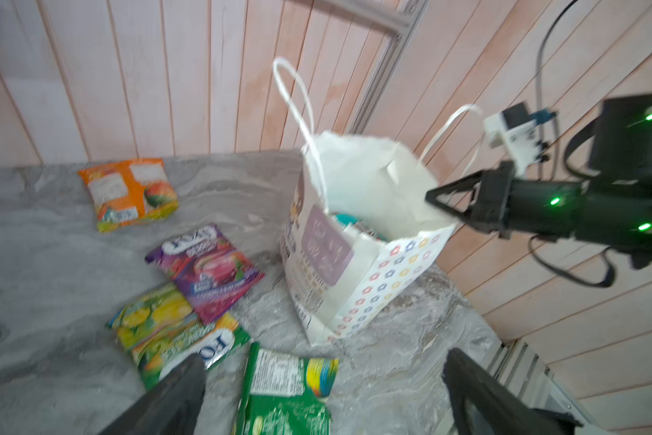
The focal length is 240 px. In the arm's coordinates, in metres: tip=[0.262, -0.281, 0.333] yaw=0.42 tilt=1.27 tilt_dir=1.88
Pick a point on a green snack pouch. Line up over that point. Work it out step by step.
Green snack pouch: pixel (286, 388)
Spot straight below the gripper: below the picture
Error right in the picture ≈ 0.047 m
Error up in the picture ≈ 0.054 m
Picture right, in the arm's axes = (cos(yaw), sin(yaw)) = (cos(0.42), sin(0.42)) = (0.913, 0.408)
Picture up, in the arm's axes = (-sin(yaw), cos(yaw)) = (-0.408, 0.913)
Move = error right × picture right + error up × picture up = 0.047 × (0.913, 0.408) + 0.054 × (-0.408, 0.913) = (0.021, 0.068) m
New position = tip + move = (0.262, -0.281) + (0.021, 0.068) = (0.283, -0.213) m
Distance to move = √(0.021² + 0.068²) = 0.071 m
Lined up before the move (within 0.02 m)? 0.071 ≥ 0.02, so no
